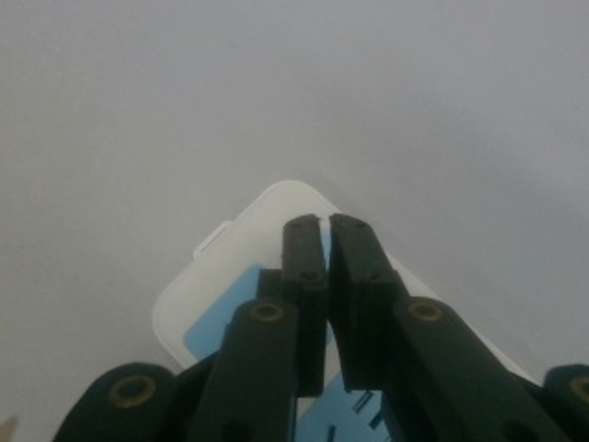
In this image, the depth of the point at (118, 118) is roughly 17.5 centimeters.
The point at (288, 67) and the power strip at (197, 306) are 11.8 centimeters apart.
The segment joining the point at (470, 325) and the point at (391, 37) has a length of 13.5 centimeters.
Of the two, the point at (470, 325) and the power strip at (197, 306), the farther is the point at (470, 325).
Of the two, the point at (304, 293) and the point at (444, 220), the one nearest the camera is the point at (304, 293).
